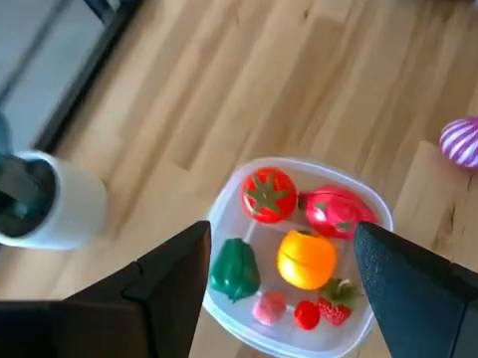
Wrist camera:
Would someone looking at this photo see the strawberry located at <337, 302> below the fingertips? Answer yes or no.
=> Yes
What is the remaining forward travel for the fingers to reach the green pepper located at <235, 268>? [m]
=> 0.148 meters
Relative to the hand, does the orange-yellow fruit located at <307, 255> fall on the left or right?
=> Right
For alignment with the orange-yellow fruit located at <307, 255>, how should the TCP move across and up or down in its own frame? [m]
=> 0.029 meters to the right / 0.095 meters down
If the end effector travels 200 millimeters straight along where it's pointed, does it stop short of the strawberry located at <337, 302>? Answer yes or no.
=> No
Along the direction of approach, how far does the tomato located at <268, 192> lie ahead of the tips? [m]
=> 0.173 meters
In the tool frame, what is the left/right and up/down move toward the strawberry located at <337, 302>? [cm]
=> 5.5 centimeters to the right / 13.7 centimeters down
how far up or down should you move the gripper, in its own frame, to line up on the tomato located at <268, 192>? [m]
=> 0.053 meters down
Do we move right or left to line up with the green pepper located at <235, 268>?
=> Left
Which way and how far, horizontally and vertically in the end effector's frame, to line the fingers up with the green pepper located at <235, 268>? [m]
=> 0.033 meters to the left / 0.116 meters down
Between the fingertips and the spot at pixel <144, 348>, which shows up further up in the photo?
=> The fingertips
